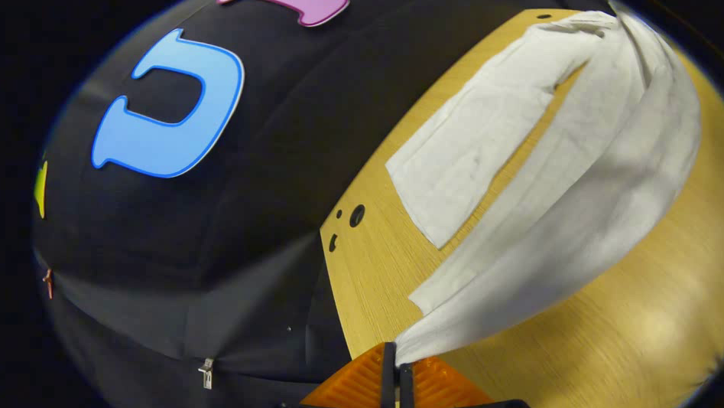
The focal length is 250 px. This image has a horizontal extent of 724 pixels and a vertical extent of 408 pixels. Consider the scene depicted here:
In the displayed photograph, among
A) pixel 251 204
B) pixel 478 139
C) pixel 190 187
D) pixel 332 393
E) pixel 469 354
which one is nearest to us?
pixel 332 393

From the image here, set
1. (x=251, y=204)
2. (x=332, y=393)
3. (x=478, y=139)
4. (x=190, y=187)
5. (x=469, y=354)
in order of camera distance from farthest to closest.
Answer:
(x=251, y=204), (x=190, y=187), (x=478, y=139), (x=469, y=354), (x=332, y=393)

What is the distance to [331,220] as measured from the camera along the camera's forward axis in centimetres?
62.2

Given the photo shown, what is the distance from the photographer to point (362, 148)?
1.839 feet

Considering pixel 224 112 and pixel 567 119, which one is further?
pixel 224 112

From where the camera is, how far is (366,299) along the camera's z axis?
35.5 centimetres

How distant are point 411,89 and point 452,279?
1.544 ft

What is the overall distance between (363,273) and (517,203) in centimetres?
28.0

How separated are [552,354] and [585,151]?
0.734ft

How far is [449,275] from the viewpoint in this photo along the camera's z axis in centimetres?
24.3

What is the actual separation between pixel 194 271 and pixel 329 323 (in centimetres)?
40.9

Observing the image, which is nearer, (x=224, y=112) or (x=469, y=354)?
(x=469, y=354)

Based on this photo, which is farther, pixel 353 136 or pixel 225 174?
pixel 353 136

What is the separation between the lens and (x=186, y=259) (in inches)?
18.29

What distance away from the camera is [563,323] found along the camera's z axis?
0.120 meters

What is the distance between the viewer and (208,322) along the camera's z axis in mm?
460

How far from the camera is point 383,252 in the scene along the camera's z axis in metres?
0.386

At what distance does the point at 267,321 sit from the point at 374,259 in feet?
1.304

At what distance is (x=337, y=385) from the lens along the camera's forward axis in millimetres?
77

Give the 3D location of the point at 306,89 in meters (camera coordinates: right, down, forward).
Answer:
(-0.109, -0.245, 0.406)

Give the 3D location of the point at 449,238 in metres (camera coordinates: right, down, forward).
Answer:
(0.105, 0.046, 0.277)

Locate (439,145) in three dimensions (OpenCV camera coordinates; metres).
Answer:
(0.128, -0.116, 0.394)

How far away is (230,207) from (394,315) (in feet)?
1.354
